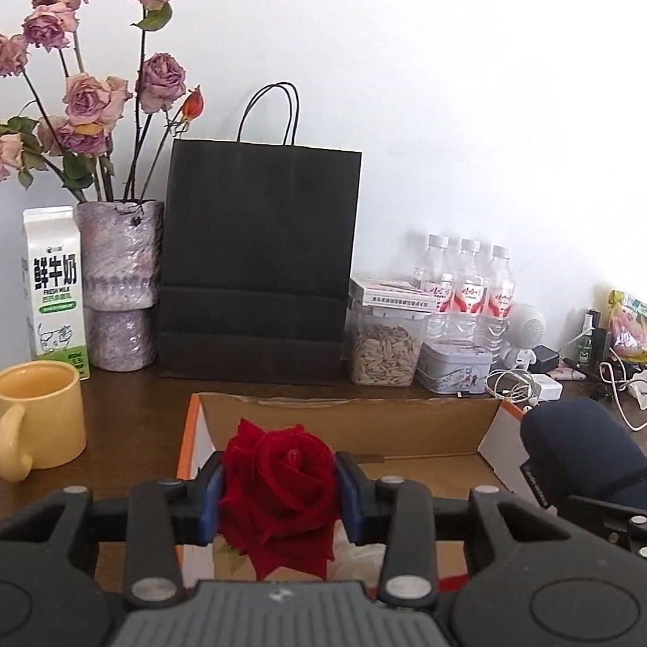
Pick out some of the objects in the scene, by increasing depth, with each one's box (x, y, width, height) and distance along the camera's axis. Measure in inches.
dried pink rose: [23, 2, 55, 49]; 12.0 in
dried pink rose: [63, 73, 67, 60]; 14.9 in
dried pink rose: [137, 54, 49, 60]; 15.9 in
dried pink rose: [57, 121, 51, 35]; 16.4 in
open cardboard box: [178, 393, 357, 193]; 17.5 in
dried pink rose: [37, 115, 31, 42]; 19.1 in
milk carton: [22, 207, 68, 172]; 19.1 in
flower vase: [77, 201, 86, 170]; 20.7 in
black paper bag: [159, 90, 202, 293]; 21.9 in
clear plastic food container: [347, 300, 82, 87]; 23.8 in
clear plastic bottle: [444, 239, 42, 104]; 26.3 in
clear plastic bottle: [412, 234, 42, 106]; 26.7 in
clear plastic bottle: [479, 246, 37, 112]; 26.7 in

